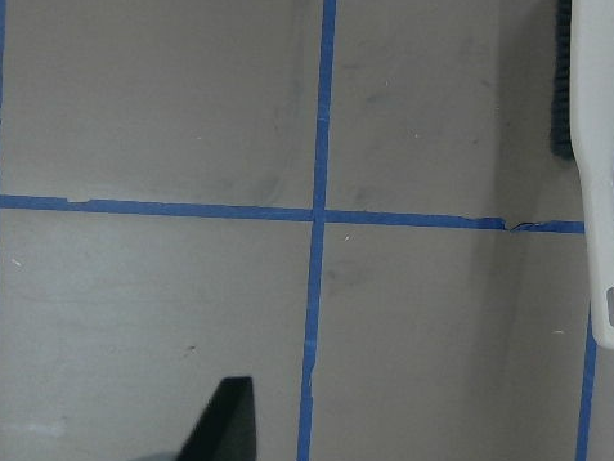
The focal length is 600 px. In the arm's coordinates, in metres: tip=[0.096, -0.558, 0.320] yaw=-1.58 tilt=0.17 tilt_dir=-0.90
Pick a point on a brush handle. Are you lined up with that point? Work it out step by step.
Brush handle: at (596, 44)
Where the gripper would land: (356, 245)
Gap right in the picture ~ 0.176 m
Gap up in the picture ~ 0.148 m
Picture right, in the arm's axes = (cos(yaw), sin(yaw)) = (cos(-1.58), sin(-1.58)) = (-0.009, -1.000)
Picture up, in the arm's axes = (-sin(yaw), cos(yaw)) = (1.000, -0.009)
Move = gap right * picture right + gap up * picture up = 0.176 * (-0.009, -1.000) + 0.148 * (1.000, -0.009) = (0.146, -0.177) m
New position = tip + move = (0.096, -0.558) + (0.146, -0.177) = (0.242, -0.735) m
Distance to move = sqrt(0.146**2 + (-0.177)**2) = 0.229 m
Lined up (within 0.02 m)? 0.229 >= 0.02, so no
